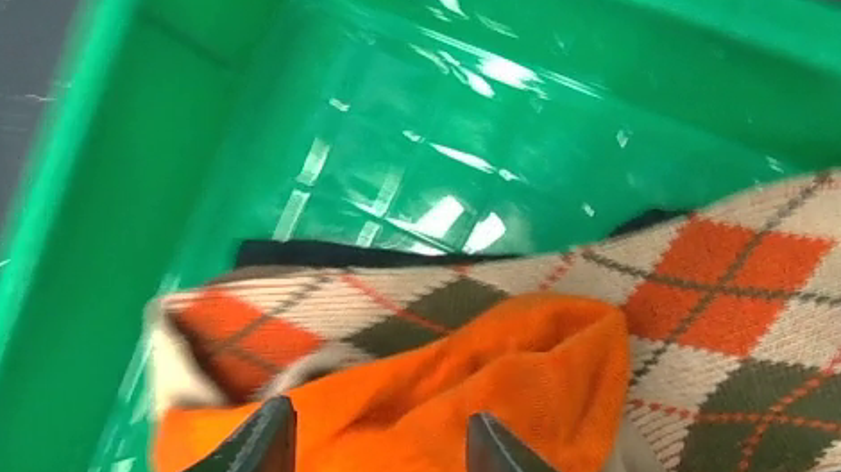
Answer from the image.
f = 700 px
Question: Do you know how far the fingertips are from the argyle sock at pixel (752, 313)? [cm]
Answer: 9.7 centimetres.

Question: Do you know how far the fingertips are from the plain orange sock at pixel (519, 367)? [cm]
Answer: 3.6 centimetres.

